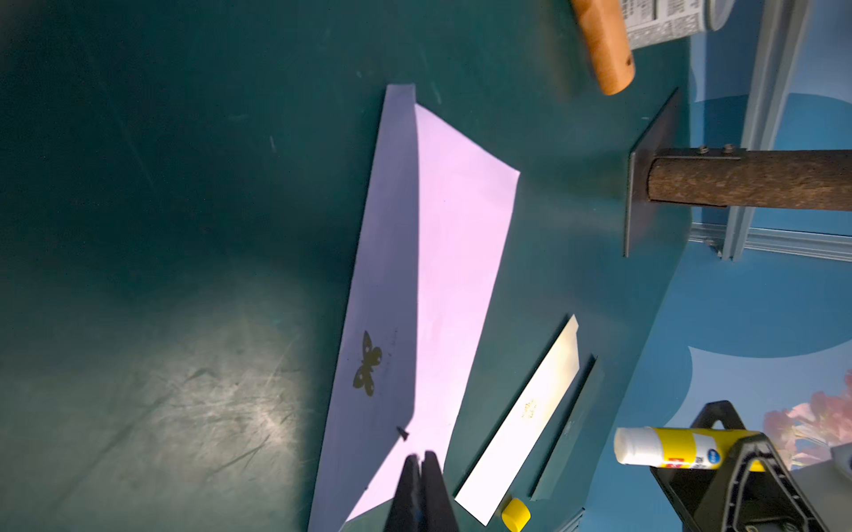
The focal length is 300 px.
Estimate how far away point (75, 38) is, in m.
0.074
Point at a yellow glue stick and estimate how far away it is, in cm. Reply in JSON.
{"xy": [658, 447], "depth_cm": 21.0}
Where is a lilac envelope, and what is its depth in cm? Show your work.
Pixel: (442, 189)
Edge pixels: (386, 500), (453, 128)
Apparent span = sqrt((453 - 386)**2 + (500 - 128)**2) = 378 px
Physical span ~ 22.1 cm
Distance from the camera = focal length * physical span / apparent span = 300 * 22.1 / 378 = 17.5 cm
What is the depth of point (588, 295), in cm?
35.7
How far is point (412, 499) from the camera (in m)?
0.075
